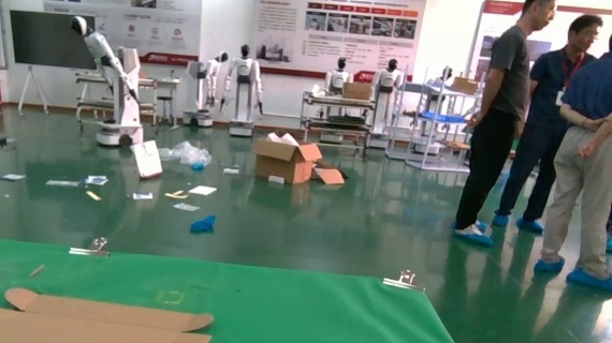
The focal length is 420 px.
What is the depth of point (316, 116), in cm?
636.6
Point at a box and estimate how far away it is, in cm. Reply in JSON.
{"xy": [288, 162], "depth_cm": 429.5}
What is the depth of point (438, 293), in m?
2.426
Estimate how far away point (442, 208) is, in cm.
403.6
